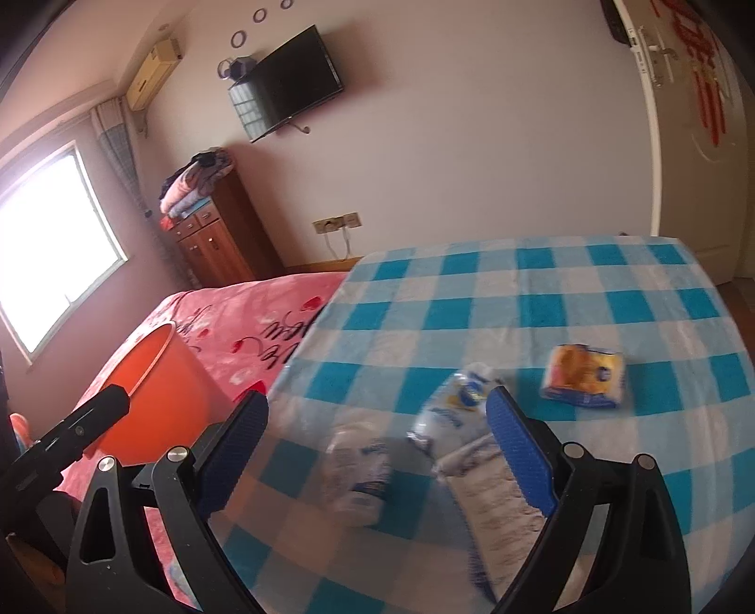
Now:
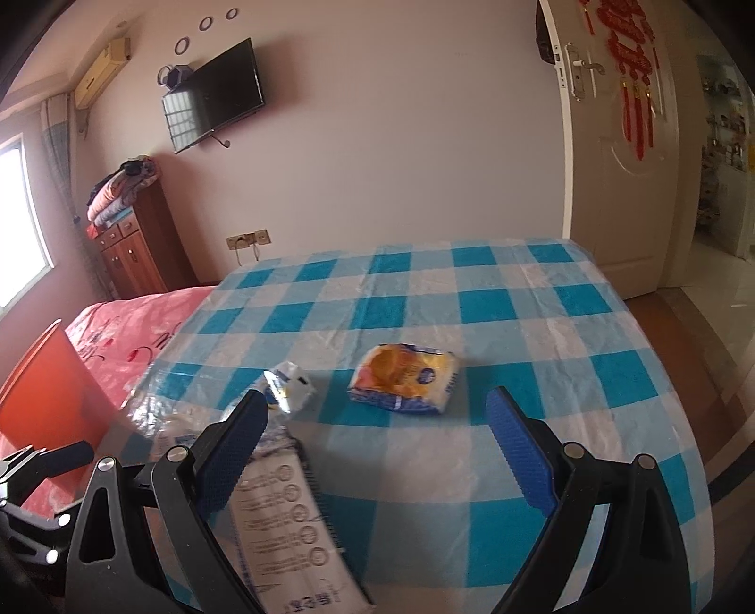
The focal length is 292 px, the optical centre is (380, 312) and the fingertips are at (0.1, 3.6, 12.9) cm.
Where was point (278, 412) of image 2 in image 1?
[480, 414]
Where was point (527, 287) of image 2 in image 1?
[657, 290]
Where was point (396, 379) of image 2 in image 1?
[580, 377]
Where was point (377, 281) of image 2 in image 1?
[530, 278]
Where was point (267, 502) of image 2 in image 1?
[497, 502]
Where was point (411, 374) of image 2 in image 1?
[590, 372]
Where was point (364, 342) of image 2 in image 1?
[538, 341]
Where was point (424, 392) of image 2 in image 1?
[606, 389]
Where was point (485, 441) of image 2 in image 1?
[646, 431]
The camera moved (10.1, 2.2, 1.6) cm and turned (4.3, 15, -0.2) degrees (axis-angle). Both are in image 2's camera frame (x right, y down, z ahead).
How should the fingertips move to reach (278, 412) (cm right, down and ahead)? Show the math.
Same point in image 1: (480, 414)
Lens distortion: too large to triangulate
Estimated depth ≈ 20.6 cm
Right of the camera ≈ -7.9 cm
Down from the camera ≈ 7.7 cm
From the fingertips = (right, down, depth) − fingertips = (-7.9, 7.7, 20.6) − (0.1, 3.6, 12.9) = (-8.0, 4.1, 7.7) cm
If I closed now, would that point be between the fingertips? no
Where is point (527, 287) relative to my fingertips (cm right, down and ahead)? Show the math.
Same point in image 1: (657, 290)
Lens distortion: too large to triangulate
Estimated depth ≈ 29.6 cm
Right of the camera ≈ 16.5 cm
Down from the camera ≈ -2.8 cm
From the fingertips = (right, down, depth) − fingertips = (16.5, -2.8, 29.6) − (0.1, 3.6, 12.9) = (16.4, -6.4, 16.7) cm
If I closed now, would that point be between the fingertips? no
